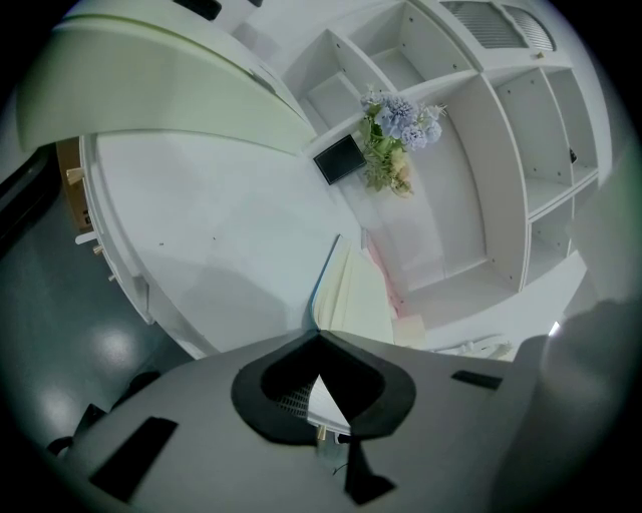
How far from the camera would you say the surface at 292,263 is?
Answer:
approx. 13.6cm
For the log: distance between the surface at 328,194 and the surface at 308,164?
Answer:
approx. 8.2cm
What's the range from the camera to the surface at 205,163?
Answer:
approx. 8.6cm
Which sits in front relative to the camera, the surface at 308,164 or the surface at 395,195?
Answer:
the surface at 308,164
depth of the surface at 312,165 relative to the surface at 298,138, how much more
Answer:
approx. 13.1cm
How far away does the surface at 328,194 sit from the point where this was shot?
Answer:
approx. 34.0cm
